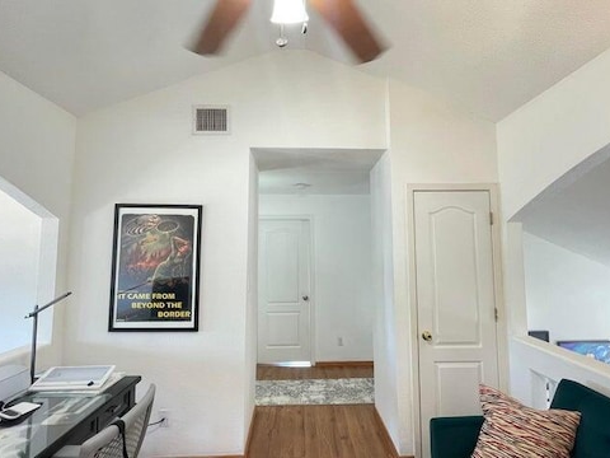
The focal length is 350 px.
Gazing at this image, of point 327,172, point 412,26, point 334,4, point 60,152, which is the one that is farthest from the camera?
point 327,172

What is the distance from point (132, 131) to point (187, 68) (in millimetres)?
643

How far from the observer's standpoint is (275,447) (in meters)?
2.75

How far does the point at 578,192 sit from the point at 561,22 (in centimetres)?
147

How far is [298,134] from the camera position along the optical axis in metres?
2.74

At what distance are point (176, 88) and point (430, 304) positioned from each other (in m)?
2.56

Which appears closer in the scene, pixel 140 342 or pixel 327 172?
pixel 140 342

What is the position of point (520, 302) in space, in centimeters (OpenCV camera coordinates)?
(157, 53, 252)

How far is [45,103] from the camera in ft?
7.76

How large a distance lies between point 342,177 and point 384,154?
108cm

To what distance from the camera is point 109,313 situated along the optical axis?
2577mm

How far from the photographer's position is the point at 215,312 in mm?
2622

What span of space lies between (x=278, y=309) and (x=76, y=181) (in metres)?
3.09

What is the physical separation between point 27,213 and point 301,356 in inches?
141

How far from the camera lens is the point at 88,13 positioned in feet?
6.10

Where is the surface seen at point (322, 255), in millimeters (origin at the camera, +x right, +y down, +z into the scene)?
(250, 373, 5016)

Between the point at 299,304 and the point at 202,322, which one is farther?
the point at 299,304

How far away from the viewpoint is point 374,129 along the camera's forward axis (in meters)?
2.76

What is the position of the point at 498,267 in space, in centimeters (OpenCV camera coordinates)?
(145, 29, 258)

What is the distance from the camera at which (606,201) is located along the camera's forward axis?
8.52 ft

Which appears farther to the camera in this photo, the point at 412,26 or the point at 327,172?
the point at 327,172

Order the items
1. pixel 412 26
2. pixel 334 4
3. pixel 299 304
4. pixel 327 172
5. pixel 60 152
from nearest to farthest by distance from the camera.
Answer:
pixel 334 4 → pixel 412 26 → pixel 60 152 → pixel 327 172 → pixel 299 304

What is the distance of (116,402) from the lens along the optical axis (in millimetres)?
1796
